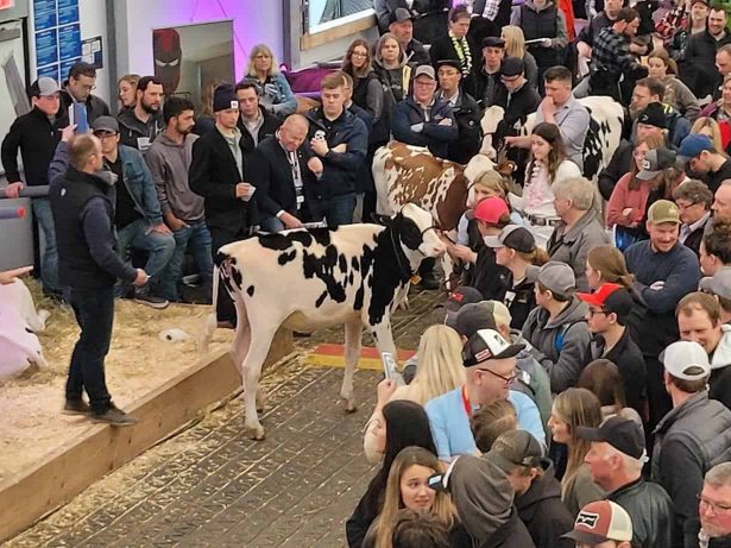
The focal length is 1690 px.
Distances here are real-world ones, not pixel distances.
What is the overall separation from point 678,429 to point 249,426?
4.74 metres

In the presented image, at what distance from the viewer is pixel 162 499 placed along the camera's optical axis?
10362 millimetres

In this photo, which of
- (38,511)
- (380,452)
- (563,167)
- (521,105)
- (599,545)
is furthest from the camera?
(521,105)

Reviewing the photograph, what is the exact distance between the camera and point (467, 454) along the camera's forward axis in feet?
22.8

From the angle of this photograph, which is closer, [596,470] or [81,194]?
[596,470]

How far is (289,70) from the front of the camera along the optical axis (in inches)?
739

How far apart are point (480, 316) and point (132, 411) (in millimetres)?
3497

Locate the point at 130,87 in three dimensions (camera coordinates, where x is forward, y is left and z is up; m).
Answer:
(13.90, 1.91, 1.52)

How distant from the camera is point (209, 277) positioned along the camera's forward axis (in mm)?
13962

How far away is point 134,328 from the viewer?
42.1ft

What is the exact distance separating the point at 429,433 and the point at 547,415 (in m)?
1.30

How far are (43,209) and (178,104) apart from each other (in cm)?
132

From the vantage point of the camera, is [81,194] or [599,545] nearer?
[599,545]

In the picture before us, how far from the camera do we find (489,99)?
1550cm

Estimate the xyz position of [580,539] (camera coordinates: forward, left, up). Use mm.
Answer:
(6059, -773, -953)

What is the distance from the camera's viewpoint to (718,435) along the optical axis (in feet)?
23.3

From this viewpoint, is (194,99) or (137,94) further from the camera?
(194,99)

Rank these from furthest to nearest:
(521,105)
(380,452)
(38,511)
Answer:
(521,105) > (38,511) > (380,452)

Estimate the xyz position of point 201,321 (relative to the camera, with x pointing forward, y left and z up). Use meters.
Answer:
(12.92, 1.24, -0.36)

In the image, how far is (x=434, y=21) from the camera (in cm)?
1944

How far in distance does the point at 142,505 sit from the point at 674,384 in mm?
4074

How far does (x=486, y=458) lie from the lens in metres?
6.40

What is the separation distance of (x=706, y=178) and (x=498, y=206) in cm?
172
